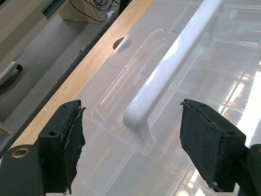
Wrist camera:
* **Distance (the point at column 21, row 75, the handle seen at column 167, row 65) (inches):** 74
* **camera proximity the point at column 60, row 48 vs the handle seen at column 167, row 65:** handle seen at column 167, row 65
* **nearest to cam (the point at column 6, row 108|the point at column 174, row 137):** point at column 174, row 137
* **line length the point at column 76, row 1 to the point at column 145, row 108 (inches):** 66
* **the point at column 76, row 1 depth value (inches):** 61
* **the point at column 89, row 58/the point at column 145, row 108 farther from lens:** point at column 89, row 58
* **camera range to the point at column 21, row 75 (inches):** 68
